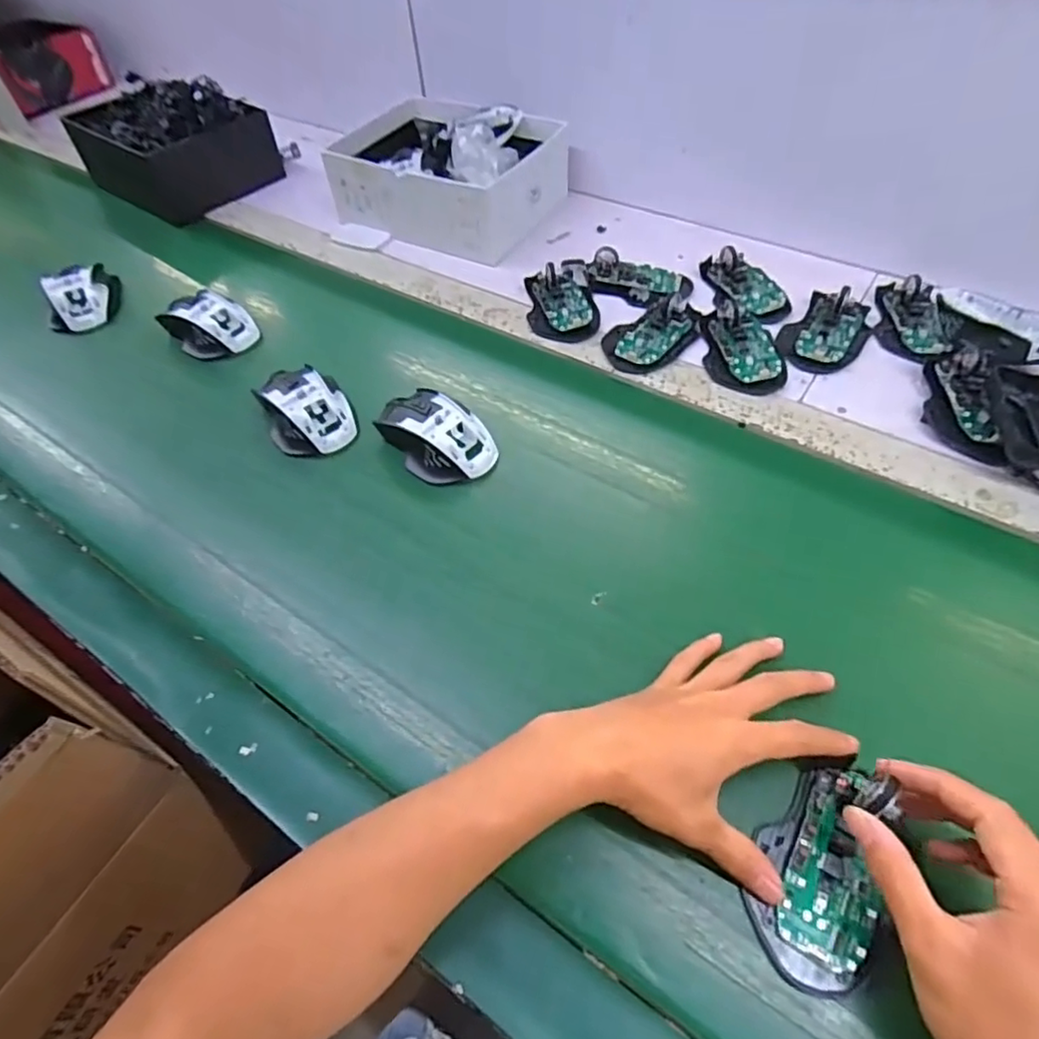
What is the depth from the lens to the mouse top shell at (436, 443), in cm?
52.8
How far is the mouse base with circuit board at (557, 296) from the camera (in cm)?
65.2
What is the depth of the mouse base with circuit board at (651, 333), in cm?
61.2
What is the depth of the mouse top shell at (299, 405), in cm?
55.4
